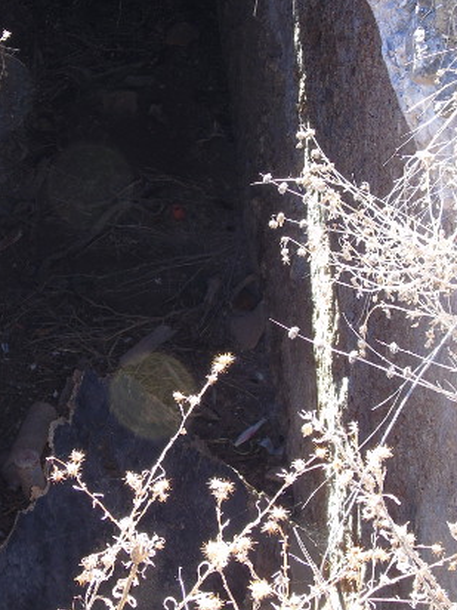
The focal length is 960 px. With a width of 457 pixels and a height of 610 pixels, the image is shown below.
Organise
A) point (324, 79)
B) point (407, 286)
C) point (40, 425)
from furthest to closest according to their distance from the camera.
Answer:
1. point (40, 425)
2. point (324, 79)
3. point (407, 286)

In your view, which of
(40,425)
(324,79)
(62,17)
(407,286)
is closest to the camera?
(407,286)

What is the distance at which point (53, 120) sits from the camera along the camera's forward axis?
5.08 m

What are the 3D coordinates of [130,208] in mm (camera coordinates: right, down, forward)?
(-506, -501, 4929)

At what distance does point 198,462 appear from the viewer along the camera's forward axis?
4082 millimetres

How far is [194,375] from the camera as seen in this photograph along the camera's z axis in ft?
14.6

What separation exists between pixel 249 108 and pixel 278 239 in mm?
924

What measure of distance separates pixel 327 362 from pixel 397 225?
5.00 ft

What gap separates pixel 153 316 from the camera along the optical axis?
465 centimetres

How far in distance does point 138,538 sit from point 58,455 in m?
2.42

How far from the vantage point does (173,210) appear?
4.92 m

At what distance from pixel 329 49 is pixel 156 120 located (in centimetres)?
189

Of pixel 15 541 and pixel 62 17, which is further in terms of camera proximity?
pixel 62 17

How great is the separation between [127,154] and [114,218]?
402 millimetres

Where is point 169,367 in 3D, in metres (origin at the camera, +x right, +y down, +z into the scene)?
(-0.27, 0.29, 4.42)

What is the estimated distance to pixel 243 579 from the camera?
3.80 meters

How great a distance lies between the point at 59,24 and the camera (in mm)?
5337

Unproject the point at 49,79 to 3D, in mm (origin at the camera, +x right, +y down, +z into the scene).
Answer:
(-982, -1238, 5171)

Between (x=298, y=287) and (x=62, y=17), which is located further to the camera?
(x=62, y=17)

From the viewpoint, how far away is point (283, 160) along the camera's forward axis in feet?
13.7

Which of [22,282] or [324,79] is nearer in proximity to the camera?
[324,79]

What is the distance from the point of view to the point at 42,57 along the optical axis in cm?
522

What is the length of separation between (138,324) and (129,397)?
1.56 feet
